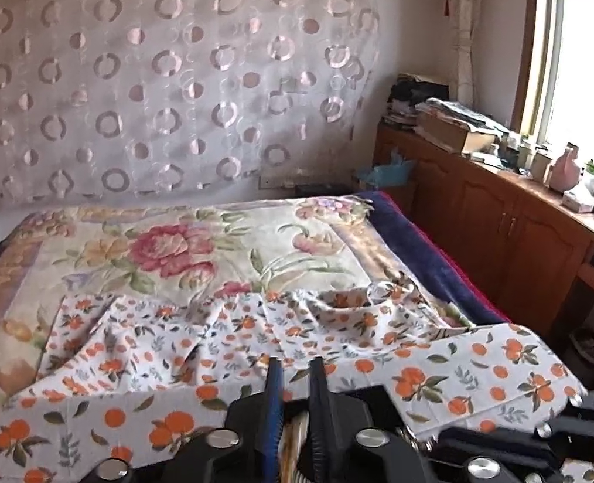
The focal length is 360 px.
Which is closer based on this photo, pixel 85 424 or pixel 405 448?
pixel 405 448

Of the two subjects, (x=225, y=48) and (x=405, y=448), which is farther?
(x=225, y=48)

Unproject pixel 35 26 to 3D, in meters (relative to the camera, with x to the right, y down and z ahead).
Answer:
(-1.336, -1.170, 1.247)

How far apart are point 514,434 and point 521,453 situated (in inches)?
0.42

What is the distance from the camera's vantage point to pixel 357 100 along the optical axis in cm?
205.9

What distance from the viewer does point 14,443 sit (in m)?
0.218

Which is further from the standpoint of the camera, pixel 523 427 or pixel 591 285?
pixel 591 285

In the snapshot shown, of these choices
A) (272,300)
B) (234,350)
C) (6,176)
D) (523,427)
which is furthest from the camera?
(6,176)

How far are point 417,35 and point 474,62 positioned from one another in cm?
40.7

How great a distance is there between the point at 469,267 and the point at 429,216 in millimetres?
379

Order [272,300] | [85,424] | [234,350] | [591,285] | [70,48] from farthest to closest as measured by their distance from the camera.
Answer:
[70,48] → [591,285] → [272,300] → [234,350] → [85,424]

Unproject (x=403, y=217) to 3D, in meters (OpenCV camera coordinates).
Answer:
(0.410, -0.096, 1.347)

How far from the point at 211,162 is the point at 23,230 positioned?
116.3cm

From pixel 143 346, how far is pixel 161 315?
0.157 metres

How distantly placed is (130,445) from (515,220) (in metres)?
1.536

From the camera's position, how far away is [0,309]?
0.635m

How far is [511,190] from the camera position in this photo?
1.331m

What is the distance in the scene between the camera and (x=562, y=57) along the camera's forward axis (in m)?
1.370

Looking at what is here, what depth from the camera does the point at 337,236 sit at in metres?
1.206

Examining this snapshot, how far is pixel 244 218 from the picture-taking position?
4.145ft

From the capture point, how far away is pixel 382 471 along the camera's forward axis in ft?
0.212

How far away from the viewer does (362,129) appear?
2173 mm

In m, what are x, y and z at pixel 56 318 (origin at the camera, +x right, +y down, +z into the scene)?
(-0.577, 0.169, 0.709)
